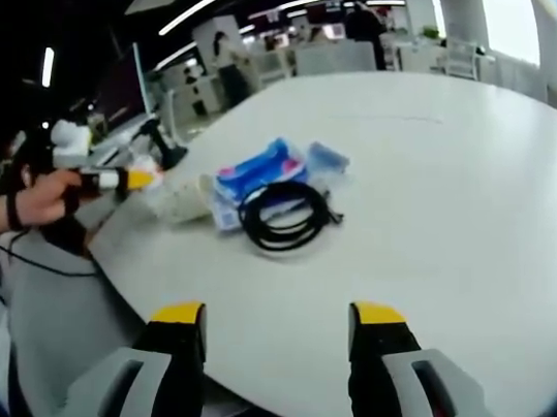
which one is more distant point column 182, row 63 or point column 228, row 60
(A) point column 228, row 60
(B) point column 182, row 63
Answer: B
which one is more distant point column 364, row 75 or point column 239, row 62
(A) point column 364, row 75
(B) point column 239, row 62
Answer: B
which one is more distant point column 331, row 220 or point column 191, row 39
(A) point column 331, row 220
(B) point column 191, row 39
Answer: B
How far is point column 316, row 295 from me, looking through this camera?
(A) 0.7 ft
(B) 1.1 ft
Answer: A
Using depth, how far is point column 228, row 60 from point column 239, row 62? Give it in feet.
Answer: 0.6 ft.
